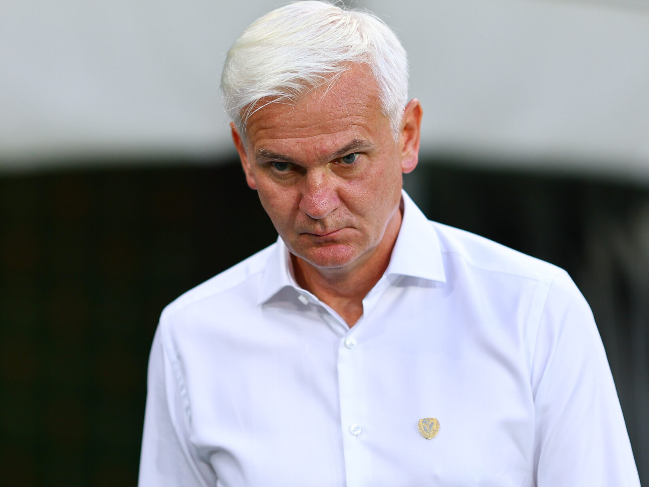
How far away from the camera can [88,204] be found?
1112cm

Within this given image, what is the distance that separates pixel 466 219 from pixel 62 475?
11.6 ft

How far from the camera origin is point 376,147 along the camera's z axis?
2.81 m

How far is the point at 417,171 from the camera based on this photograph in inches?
280

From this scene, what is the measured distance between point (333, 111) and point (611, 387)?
554mm

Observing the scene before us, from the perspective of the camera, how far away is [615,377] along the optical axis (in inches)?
338

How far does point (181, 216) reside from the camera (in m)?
11.2

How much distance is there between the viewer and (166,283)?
442 inches

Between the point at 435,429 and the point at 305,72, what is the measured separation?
0.54 metres

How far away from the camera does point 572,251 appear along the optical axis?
28.5 ft

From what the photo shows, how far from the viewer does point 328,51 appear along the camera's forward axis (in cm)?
270

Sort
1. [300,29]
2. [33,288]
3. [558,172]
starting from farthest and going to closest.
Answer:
1. [33,288]
2. [558,172]
3. [300,29]

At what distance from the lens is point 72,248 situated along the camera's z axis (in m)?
11.2

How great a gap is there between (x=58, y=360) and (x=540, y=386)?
331 inches

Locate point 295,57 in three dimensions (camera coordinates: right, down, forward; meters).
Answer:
(-0.03, -0.22, 2.69)

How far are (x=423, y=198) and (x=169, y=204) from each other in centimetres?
346

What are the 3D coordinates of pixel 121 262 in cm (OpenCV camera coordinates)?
(-100, 9, 1114)

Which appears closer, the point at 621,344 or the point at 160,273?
the point at 621,344

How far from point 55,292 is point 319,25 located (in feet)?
27.8

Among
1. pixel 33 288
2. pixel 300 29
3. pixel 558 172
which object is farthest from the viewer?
pixel 33 288

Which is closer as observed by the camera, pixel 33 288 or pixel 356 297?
pixel 356 297

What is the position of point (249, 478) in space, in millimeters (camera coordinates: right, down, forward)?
(-100, 314, 3012)

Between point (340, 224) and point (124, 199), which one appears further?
point (124, 199)
